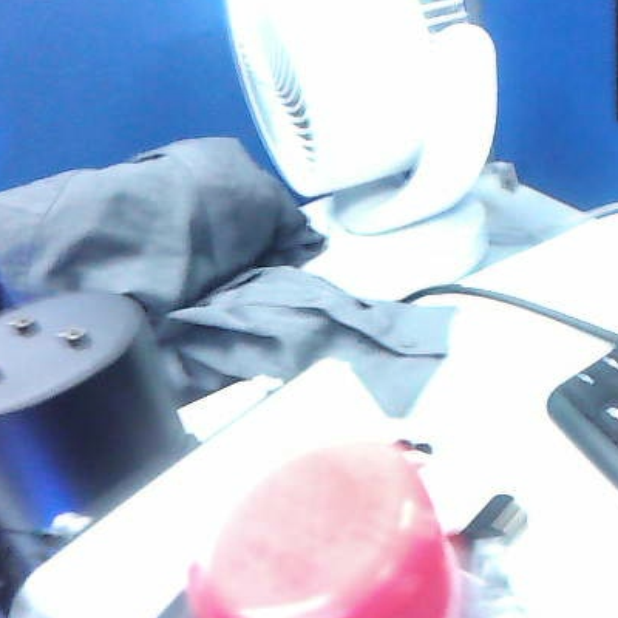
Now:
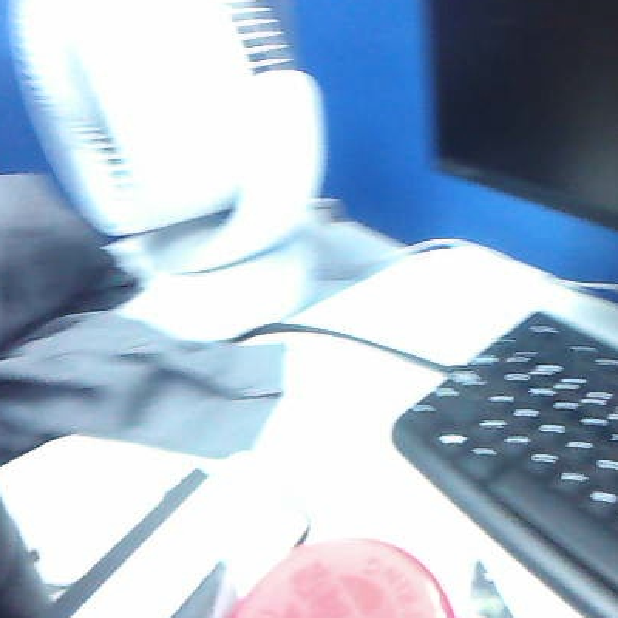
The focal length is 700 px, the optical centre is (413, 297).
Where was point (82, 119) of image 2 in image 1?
[280, 85]
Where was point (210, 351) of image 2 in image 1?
[382, 309]
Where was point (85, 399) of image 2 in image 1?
[265, 347]
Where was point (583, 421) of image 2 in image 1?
out of view
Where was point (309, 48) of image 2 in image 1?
[495, 6]
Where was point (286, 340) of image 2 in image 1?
[456, 303]
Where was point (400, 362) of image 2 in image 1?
[569, 330]
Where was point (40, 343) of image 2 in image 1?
[230, 293]
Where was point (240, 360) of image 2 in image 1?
[409, 320]
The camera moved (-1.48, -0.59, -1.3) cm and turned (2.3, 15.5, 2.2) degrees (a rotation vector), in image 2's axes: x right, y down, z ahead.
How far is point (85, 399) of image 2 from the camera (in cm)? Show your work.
In image 1: (265, 347)
Lens distortion: small
Without the rotation = (265, 347) rotated by (-2.3, -15.5, -2.2) degrees = (51, 392)
Shift in x = 51 - 85 = -34 px
Pixels from centre = 51 - 413 = -362 px
Depth = (focal length * move right - pixels from centre * move ahead) / shift = (700 * (-1.48) - (-362) * (-1.3)) / (-34) = (-1036 - 470.6) / (-34) = -1506.6 / (-34) = 44.3 cm
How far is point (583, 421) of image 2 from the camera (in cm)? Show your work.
In image 1: out of view, so can't triangulate
Estimated depth: about 40.2 cm
